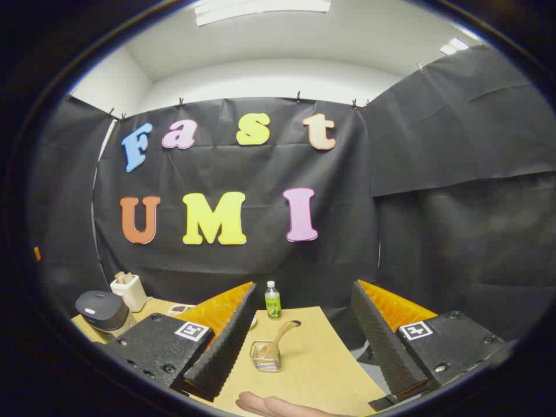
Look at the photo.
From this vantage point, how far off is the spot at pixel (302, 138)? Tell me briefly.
It's about 101.4 cm away.

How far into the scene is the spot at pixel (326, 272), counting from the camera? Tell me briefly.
About 93.4 cm from the camera.

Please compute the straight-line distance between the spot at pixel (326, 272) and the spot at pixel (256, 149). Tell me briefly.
approx 87.0 cm

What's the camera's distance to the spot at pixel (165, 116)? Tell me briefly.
Looks like 94.8 cm.

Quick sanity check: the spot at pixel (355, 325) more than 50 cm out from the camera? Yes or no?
yes

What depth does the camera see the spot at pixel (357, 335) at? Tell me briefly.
It's about 89.3 cm away.

